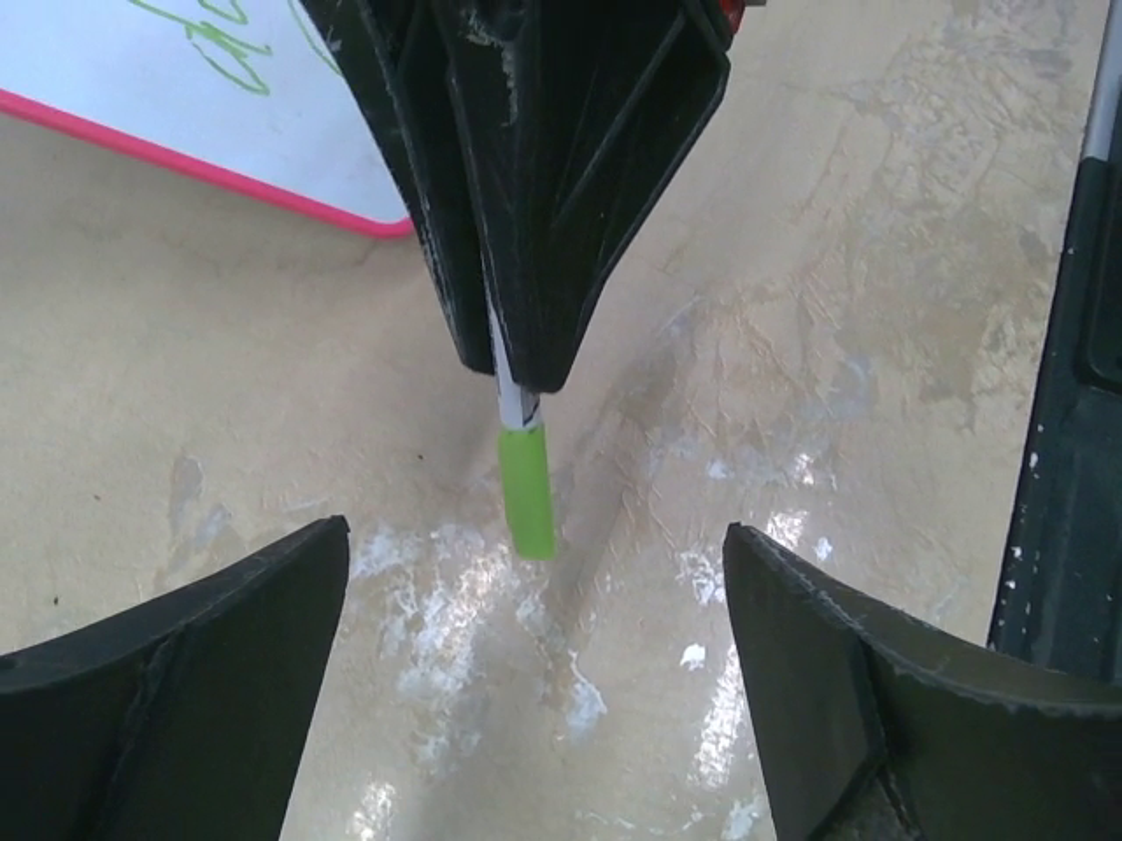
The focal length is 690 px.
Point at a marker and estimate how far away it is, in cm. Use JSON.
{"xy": [523, 463], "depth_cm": 16.5}
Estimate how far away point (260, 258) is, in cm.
32.3
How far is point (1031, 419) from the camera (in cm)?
30.2
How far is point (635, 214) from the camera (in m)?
0.15
